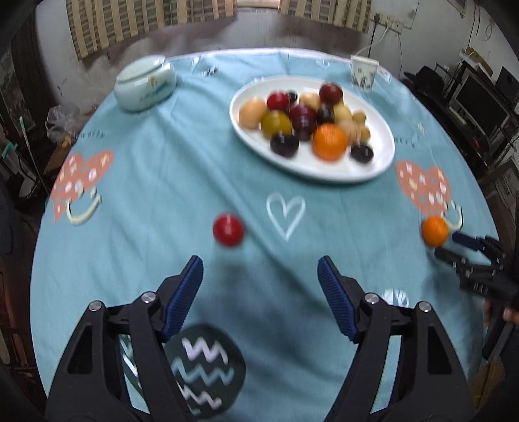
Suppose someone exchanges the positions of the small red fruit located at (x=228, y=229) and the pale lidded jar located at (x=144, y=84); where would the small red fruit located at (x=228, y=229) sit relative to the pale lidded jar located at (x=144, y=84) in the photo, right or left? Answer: left
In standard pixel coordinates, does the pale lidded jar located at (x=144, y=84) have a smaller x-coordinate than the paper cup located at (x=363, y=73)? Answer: yes
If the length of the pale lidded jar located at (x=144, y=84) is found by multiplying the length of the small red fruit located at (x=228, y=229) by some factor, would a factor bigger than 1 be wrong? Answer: no
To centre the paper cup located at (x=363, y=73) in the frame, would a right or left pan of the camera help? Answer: right
